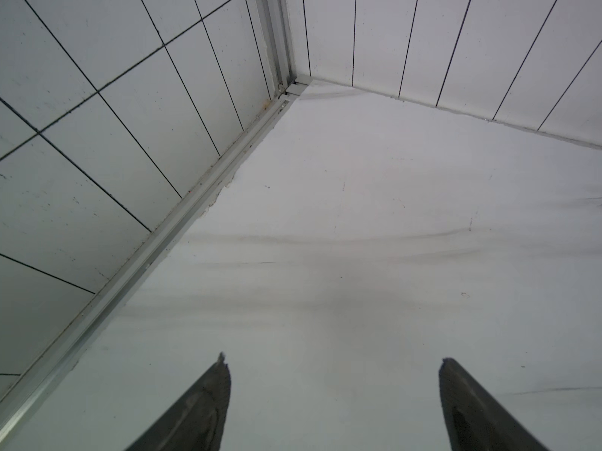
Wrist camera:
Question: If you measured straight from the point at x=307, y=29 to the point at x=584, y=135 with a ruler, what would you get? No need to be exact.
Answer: 48 cm.

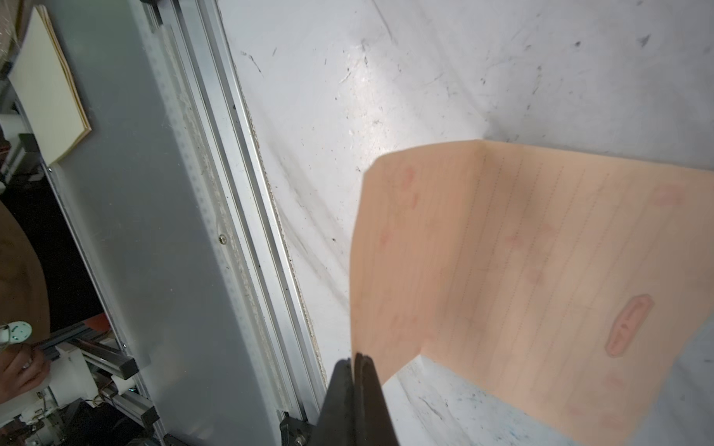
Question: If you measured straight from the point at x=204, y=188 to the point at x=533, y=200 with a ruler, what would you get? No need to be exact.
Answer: 26 cm.

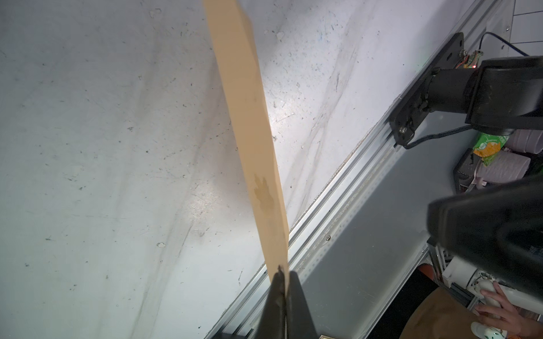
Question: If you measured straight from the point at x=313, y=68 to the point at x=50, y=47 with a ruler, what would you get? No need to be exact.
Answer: 22 cm.

